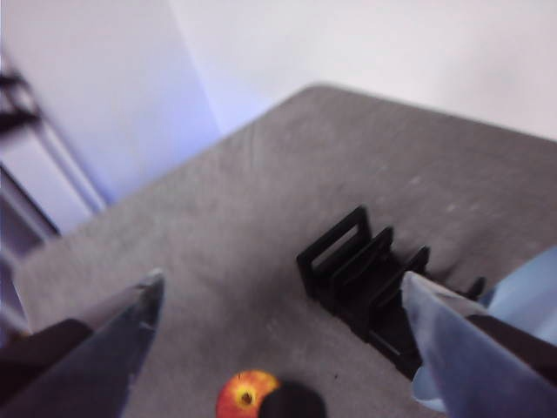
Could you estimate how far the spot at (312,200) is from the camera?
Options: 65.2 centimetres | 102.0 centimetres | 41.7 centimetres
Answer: 65.2 centimetres
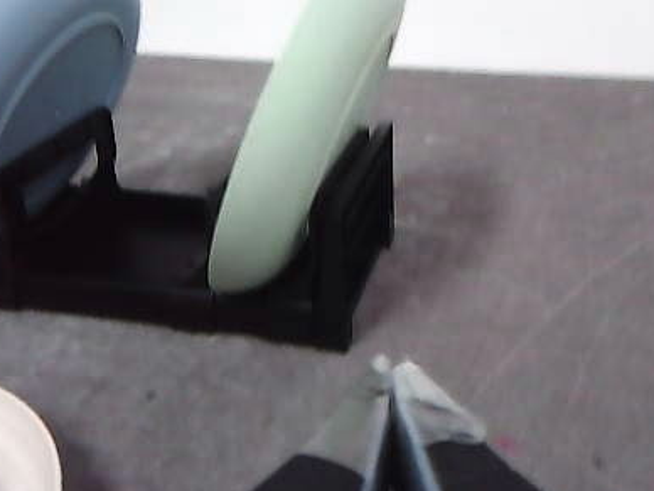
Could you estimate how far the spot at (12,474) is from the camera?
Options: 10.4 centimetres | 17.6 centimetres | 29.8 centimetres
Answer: 29.8 centimetres
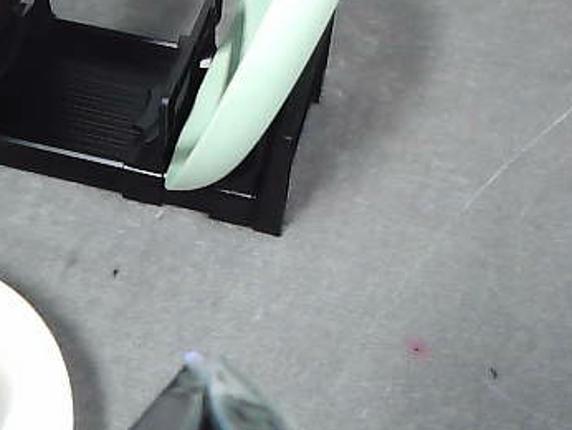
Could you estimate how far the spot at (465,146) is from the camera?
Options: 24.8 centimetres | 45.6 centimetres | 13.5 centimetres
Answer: 45.6 centimetres
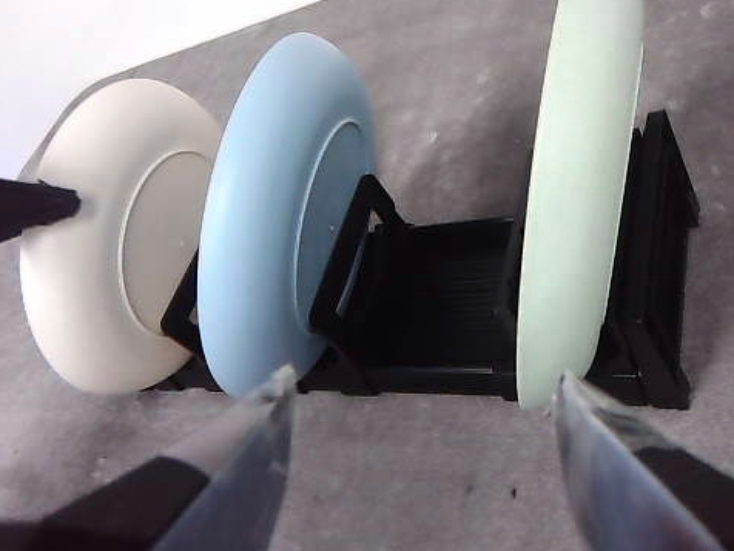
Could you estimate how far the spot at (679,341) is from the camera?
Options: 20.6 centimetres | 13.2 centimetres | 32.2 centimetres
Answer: 32.2 centimetres
